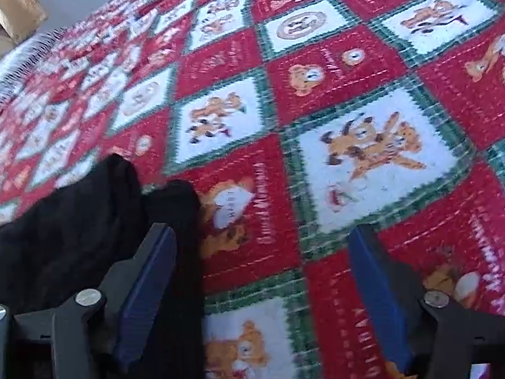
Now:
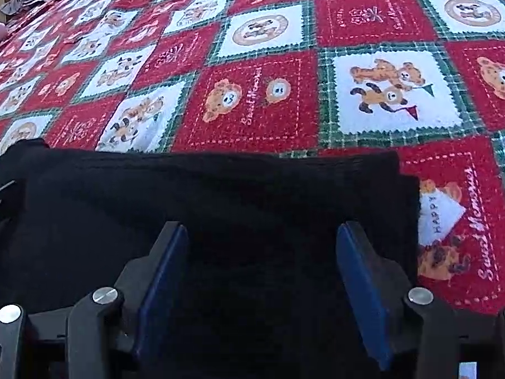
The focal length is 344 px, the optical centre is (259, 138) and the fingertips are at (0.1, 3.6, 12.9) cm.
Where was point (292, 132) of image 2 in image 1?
[147, 172]
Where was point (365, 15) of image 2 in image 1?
[212, 62]
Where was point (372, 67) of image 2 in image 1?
[205, 106]
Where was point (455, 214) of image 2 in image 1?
[245, 200]
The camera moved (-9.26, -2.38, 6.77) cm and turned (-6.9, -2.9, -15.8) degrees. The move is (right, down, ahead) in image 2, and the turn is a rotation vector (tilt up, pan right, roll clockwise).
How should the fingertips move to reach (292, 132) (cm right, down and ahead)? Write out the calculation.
Same point in image 1: (147, 172)
Lens distortion: small
With the camera's turn undone = (147, 172) rotated by (6.9, 2.9, 15.8) degrees = (166, 102)
Parallax in x = 166 - 292 = -126 px
Pixels from centre = 166 - 259 = -93 px
Depth = (focal length × move right - pixels from centre × move ahead) / parallax = (344 × (-9.26) - (-93) × 6.77) / (-126) = (-3185.44 - (-629.61)) / (-126) = -2555.83 / (-126) = 20.3 cm
Right of the camera = (x - centre x) × depth / focal length = (292 - 259) × 20.3 / 344 = 1.9 cm
Down from the camera = (y - centre y) × depth / focal length = (132 - 138) × 20.3 / 344 = -0.4 cm
From the fingertips = (right, down, depth) - fingertips = (1.9, -0.4, 20.3) - (0.1, 3.6, 12.9) = (1.8, -4.0, 7.4) cm
Between the fingers? no
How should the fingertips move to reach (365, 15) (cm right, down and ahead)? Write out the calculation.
Same point in image 1: (212, 62)
Lens distortion: too large to triangulate
Depth ≈ 26.8 cm
Right of the camera ≈ 9.0 cm
Down from the camera ≈ -10.4 cm
From the fingertips = (right, down, depth) - fingertips = (9.0, -10.4, 26.8) - (0.1, 3.6, 12.9) = (8.9, -14.0, 13.9) cm
Between the fingers? no
